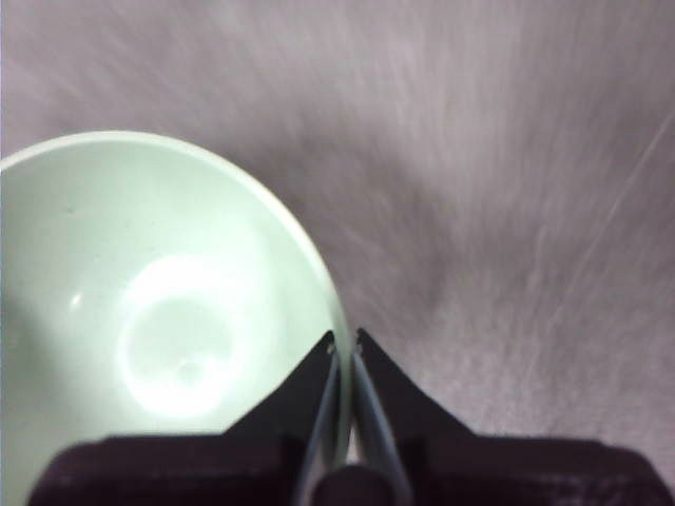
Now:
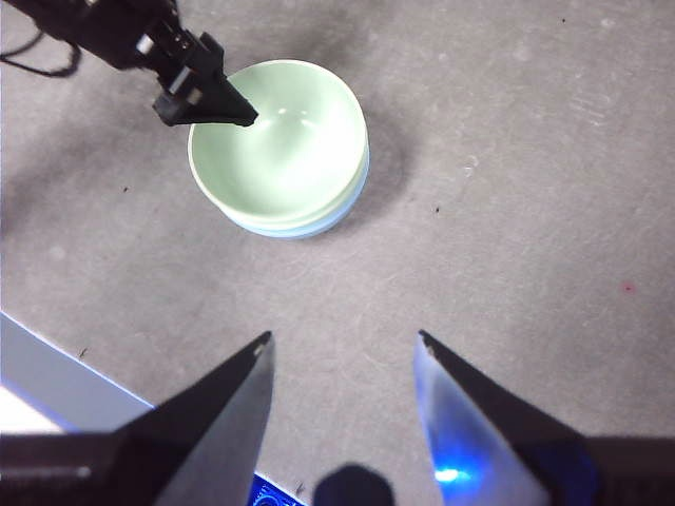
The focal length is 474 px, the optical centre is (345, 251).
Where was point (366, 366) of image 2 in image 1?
out of view
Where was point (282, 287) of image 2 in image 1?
out of view
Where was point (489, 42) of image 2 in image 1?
[176, 22]
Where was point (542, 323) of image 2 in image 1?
out of view
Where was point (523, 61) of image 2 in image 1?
[241, 38]
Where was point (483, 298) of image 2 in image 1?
out of view
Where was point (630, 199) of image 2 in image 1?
[513, 262]
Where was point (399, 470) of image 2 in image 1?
out of view
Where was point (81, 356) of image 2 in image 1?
out of view
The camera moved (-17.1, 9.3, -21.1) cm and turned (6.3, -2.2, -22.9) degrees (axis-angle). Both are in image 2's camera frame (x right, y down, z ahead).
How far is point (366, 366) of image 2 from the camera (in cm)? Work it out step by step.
In image 1: out of view, so can't triangulate
Estimated depth ~ 37.7 cm
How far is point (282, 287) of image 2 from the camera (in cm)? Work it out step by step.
In image 1: out of view, so can't triangulate
Estimated depth ~ 41.0 cm
